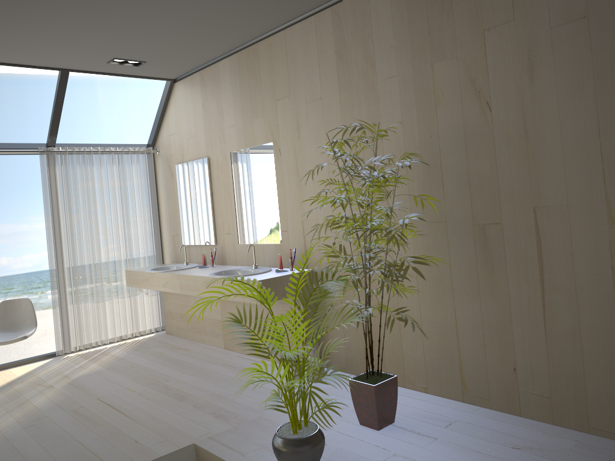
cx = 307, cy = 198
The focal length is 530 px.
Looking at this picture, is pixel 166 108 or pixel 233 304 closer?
pixel 233 304

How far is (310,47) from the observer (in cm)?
408

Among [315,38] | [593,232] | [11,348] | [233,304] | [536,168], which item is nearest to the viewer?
[593,232]

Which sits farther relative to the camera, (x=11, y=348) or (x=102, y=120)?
(x=102, y=120)

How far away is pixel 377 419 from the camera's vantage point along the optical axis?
116 inches

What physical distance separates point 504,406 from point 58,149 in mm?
4639

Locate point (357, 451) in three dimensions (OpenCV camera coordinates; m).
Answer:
(0.26, 1.30, 2.75)

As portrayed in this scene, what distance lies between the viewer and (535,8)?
109 inches

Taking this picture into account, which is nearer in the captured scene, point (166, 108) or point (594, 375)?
point (594, 375)

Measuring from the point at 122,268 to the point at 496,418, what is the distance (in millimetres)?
4178

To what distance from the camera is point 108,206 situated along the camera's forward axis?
18.6 feet

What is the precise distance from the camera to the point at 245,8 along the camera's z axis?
3.87m

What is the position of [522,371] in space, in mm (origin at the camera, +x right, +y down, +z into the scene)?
(1193, 960, 2955)

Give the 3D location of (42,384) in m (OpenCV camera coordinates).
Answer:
(-2.20, 1.55, 4.43)

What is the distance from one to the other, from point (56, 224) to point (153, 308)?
138 centimetres

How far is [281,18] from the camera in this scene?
13.6ft

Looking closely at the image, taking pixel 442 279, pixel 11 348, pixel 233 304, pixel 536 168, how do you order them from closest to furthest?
pixel 536 168 < pixel 442 279 < pixel 233 304 < pixel 11 348

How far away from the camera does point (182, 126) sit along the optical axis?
5.63 metres

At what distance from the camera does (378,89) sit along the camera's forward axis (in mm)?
3605

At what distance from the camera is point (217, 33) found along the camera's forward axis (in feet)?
14.3

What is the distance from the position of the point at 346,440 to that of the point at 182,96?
3924mm

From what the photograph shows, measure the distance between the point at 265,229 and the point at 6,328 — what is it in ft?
8.27

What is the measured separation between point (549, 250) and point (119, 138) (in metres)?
14.5
